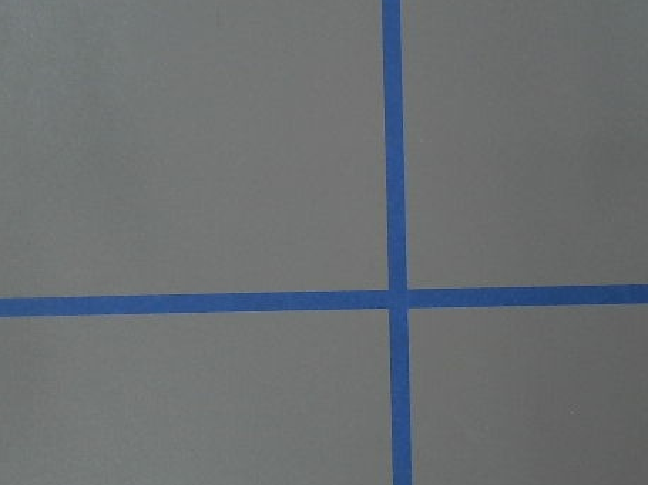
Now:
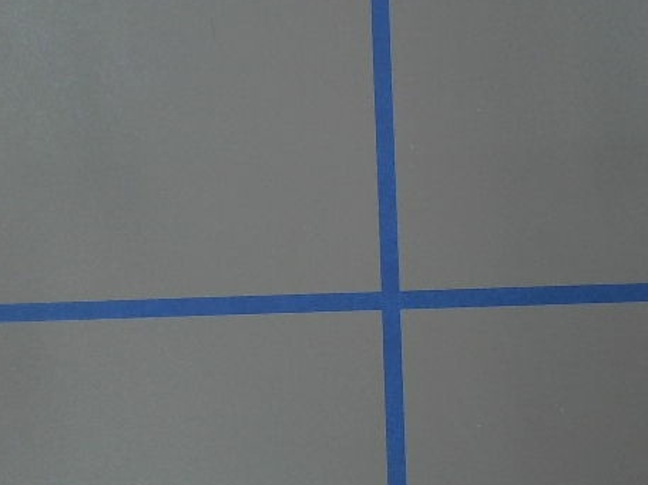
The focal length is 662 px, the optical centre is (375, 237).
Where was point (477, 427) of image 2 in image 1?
[485, 429]
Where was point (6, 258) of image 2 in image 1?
[3, 250]
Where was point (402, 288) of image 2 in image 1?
[410, 286]
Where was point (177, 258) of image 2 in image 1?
[179, 252]
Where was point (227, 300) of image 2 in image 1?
[230, 297]
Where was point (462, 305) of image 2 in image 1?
[471, 304]
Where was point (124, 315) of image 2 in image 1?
[124, 310]
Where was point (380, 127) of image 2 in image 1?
[389, 120]
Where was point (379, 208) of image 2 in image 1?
[387, 204]
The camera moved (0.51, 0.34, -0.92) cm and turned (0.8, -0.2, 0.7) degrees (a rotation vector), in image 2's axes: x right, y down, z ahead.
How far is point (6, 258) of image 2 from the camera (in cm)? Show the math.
In image 1: (3, 250)
Lens distortion: small
Corrected for the turn = (3, 250) rotated by (-0.8, 0.2, -0.7) degrees = (6, 264)
Parallax in y = 264 − 258 = 6 px, too small to triangulate
Depth by eye ≈ 36.9 cm
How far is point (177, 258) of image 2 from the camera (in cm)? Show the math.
In image 1: (179, 252)
Lens distortion: small
Corrected for the turn = (179, 252) rotated by (-0.8, 0.2, -0.7) degrees = (182, 264)
Parallax in y = 264 − 258 = 6 px, too small to triangulate
Depth by eye ≈ 36.6 cm
